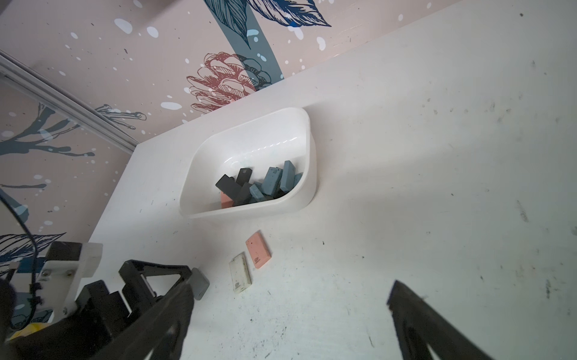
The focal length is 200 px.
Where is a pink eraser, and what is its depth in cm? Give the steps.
Location: (255, 243)
Edge pixels: (252, 235), (264, 263)
Apparent size = √((264 − 252)² + (263 − 235)²) = 30 px
Physical size ≈ 4.5 cm
Distance from the camera = focal length × physical size / apparent size = 200 × 4.5 / 30 = 30.0 cm
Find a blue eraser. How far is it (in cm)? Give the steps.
Location: (271, 183)
Edge pixels: (267, 194), (277, 167)
Apparent size = √((277 − 267)² + (194 − 167)²) = 29 px
Physical size ≈ 4.5 cm
Distance from the camera = focal length × physical size / apparent size = 200 × 4.5 / 29 = 31.0 cm
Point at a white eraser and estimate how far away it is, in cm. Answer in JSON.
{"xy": [239, 269], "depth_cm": 30.0}
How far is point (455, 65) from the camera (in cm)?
30.6
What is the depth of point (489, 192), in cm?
21.9
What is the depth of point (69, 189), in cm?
60.0
